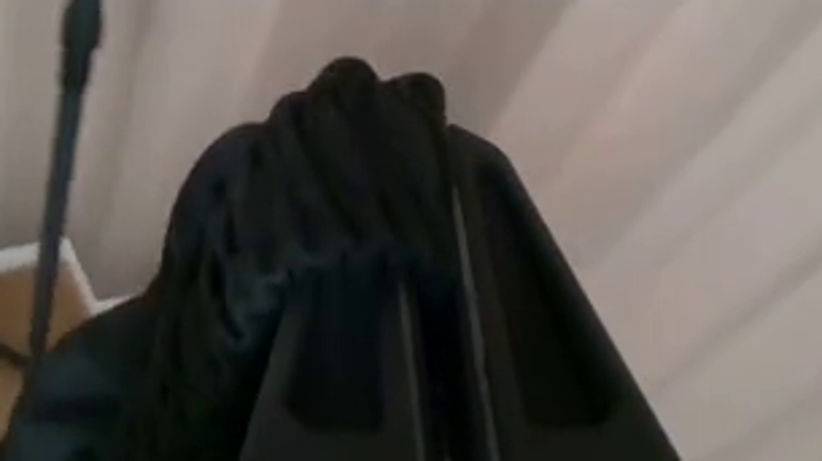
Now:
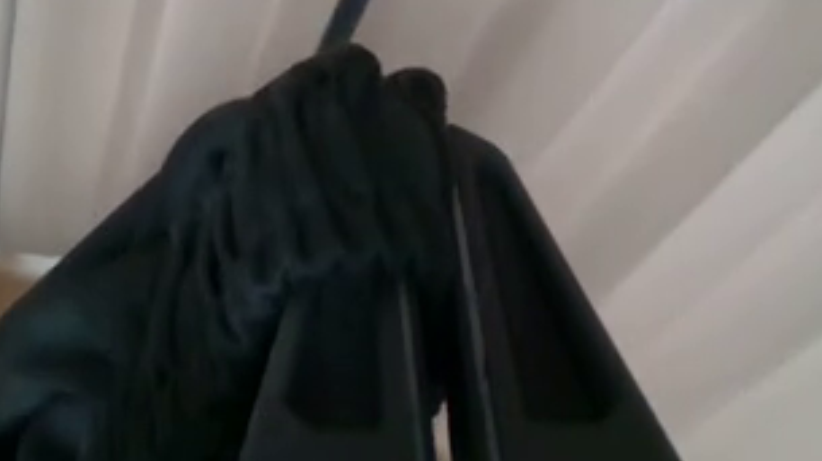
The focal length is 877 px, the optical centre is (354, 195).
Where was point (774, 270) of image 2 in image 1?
[607, 118]
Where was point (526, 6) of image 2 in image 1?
out of view
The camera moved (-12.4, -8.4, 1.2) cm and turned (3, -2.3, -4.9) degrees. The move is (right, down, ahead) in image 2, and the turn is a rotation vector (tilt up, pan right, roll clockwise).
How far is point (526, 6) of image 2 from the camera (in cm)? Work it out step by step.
Same point in image 1: out of view, so can't triangulate
Depth by eye: about 82.4 cm
